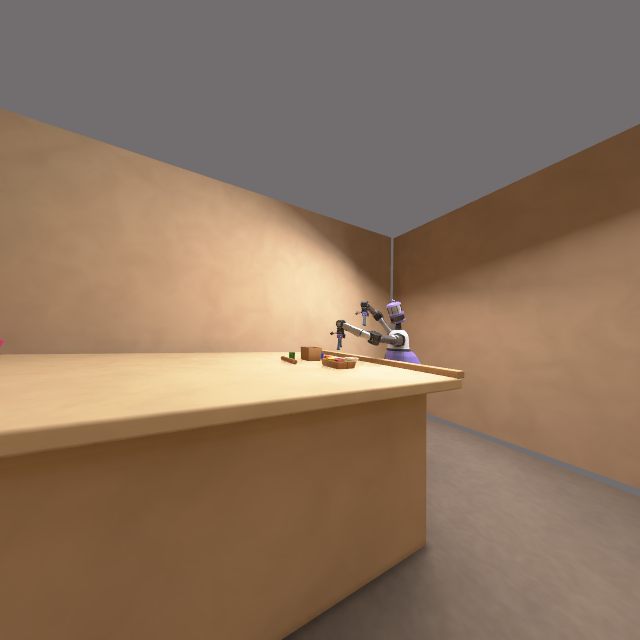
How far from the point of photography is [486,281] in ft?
9.422

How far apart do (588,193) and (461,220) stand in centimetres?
120.1

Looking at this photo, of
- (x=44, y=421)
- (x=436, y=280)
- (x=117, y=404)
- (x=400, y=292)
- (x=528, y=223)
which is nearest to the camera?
(x=44, y=421)

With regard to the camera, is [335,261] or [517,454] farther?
[335,261]

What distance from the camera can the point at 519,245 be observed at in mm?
2597

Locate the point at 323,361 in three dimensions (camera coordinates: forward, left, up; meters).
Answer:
(1.578, -0.025, -0.292)

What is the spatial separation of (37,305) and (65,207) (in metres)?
0.958

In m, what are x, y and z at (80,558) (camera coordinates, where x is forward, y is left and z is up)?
(0.598, 0.638, -0.635)

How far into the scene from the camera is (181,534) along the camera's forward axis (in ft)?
2.323

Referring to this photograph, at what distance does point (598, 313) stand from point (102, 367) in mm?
3847

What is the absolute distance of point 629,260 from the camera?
1.926 m

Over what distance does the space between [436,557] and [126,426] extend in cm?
161.3

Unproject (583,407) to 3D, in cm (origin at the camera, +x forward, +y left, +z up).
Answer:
(210.1, -246.6, -81.9)

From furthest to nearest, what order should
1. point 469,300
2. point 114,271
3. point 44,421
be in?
1. point 469,300
2. point 114,271
3. point 44,421

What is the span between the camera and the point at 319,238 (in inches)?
137.94

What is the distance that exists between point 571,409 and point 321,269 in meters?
3.205

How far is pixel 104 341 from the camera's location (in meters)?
2.239

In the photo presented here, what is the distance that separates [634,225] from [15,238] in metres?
5.374

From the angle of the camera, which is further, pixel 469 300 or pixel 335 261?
pixel 335 261

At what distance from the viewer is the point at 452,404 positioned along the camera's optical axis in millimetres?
3150

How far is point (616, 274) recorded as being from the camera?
6.500 ft

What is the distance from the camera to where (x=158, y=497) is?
0.684m
